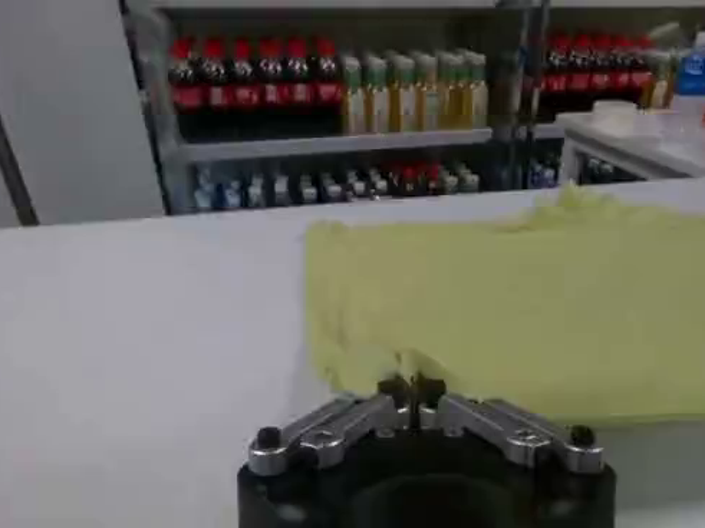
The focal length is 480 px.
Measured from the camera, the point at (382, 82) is 1.29 m away.
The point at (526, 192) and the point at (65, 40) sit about 1.61 m from each other.
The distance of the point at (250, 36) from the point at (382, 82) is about 0.46 m.
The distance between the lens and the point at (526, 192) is 0.67 m.
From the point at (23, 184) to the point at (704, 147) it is 2.06 m.
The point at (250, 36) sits 1.45 m from the camera.
